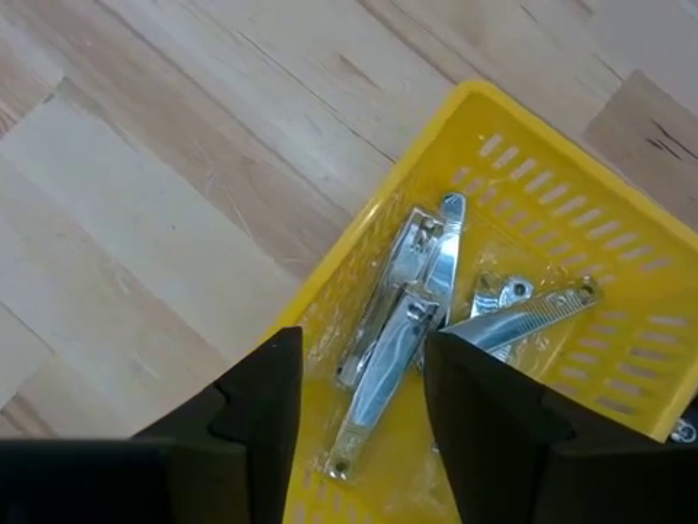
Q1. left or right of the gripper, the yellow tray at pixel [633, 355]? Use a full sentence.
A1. With respect to the fingers, the yellow tray at pixel [633, 355] is located on the right.

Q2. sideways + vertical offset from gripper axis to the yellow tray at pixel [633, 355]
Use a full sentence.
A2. The gripper should go 10 cm to the right and 3 cm down.

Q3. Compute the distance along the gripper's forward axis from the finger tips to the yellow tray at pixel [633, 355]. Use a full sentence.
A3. Ignoring sideways offset, the yellow tray at pixel [633, 355] is ahead of the fingertips along the tool axis by 5 cm.

